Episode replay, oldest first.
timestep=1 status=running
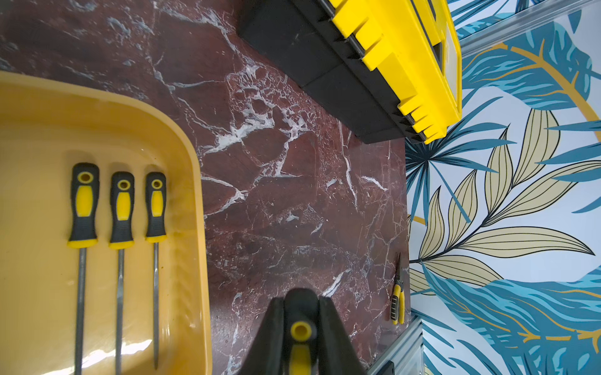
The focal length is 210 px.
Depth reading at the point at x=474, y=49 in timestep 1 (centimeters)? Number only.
57.1
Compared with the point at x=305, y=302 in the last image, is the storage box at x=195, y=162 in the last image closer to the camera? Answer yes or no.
No.
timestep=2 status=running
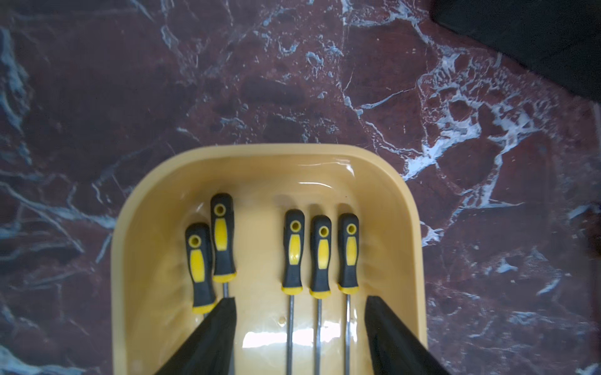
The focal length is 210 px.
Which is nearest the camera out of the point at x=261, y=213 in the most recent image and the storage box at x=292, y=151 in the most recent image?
storage box at x=292, y=151 in the most recent image
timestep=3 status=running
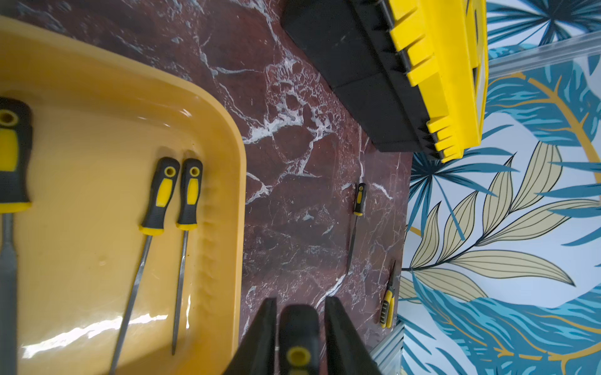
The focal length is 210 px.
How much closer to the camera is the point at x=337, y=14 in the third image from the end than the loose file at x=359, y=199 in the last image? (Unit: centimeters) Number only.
21.6
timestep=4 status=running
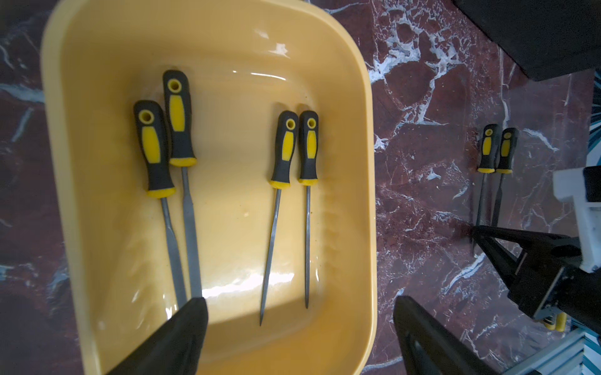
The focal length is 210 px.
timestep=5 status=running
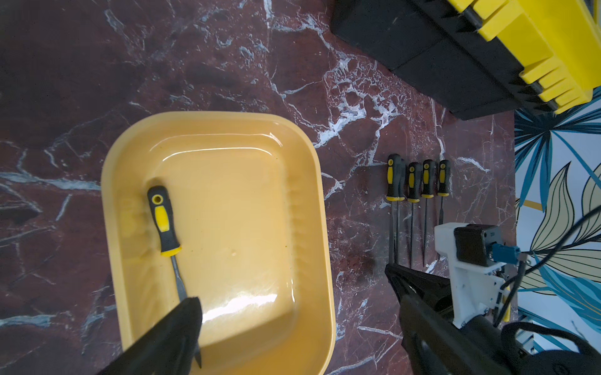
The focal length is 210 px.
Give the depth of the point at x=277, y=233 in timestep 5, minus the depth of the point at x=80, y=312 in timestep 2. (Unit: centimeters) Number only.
9.7
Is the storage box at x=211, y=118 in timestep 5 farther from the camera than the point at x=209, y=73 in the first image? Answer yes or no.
No.
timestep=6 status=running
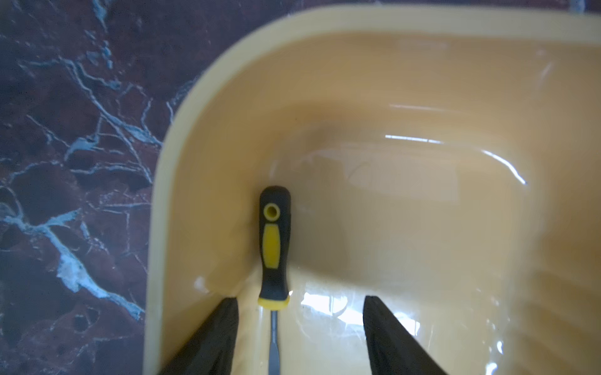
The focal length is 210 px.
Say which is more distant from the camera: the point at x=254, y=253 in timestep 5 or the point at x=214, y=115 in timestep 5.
point at x=254, y=253 in timestep 5
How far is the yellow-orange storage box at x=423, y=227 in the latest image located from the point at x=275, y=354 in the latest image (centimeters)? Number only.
10.7
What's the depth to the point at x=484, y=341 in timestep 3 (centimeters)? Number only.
54.9
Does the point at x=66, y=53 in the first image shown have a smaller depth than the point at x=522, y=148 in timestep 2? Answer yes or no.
Yes.
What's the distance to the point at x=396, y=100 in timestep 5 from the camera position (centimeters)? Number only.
34.6
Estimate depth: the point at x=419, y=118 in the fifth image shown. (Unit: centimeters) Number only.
37.2
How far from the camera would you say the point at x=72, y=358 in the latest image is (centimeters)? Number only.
14.8
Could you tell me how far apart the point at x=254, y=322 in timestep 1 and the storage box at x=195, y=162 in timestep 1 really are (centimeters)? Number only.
21.1
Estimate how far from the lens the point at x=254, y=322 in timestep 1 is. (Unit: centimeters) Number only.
27.3
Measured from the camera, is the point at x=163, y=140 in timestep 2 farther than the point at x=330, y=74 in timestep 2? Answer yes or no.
No.
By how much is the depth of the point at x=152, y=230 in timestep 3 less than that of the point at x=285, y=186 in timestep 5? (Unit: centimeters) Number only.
7.9
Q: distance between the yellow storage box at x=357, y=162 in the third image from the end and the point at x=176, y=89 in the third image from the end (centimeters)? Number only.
13.6
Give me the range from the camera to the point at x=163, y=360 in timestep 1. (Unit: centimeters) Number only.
19.9
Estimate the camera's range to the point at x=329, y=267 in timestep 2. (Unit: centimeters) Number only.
18.1
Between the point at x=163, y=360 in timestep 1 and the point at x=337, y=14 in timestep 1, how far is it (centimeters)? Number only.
35.0
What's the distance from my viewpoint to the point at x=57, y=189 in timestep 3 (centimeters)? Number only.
14.1
